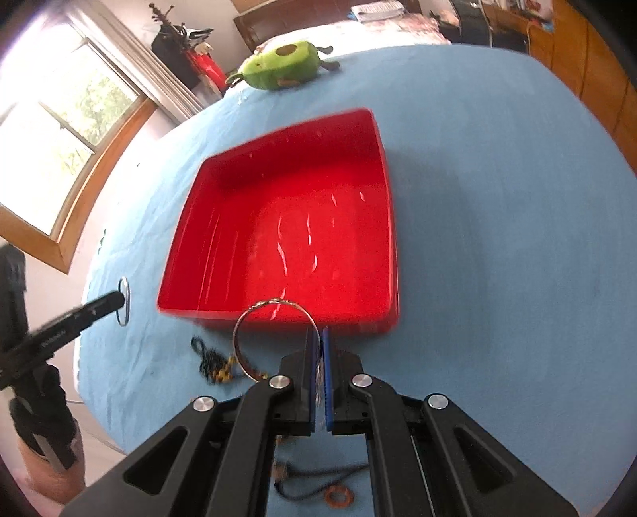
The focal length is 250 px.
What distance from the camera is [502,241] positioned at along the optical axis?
0.192 m

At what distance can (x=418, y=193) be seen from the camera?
0.792 ft

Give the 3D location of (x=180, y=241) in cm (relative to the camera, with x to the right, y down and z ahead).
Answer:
(-17.4, -3.7, 27.0)

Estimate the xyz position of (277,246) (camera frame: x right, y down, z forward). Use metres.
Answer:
(-0.048, -0.028, 0.281)

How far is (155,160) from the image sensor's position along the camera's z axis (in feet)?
1.961

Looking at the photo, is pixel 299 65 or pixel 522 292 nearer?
pixel 522 292

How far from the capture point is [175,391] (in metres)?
0.264

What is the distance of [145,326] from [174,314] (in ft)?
0.611

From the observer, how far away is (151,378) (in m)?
0.288

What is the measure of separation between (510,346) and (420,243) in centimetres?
13.4

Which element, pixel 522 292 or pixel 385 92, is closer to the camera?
pixel 522 292

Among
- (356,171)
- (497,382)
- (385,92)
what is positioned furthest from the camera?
(385,92)

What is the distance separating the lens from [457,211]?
0.721 ft

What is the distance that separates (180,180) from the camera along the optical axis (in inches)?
17.61

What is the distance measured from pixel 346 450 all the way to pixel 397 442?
0.177 meters

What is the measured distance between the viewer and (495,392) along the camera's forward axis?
152 millimetres

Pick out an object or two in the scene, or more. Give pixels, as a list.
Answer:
- black cord (209,360)

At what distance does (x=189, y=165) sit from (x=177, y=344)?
0.391 metres
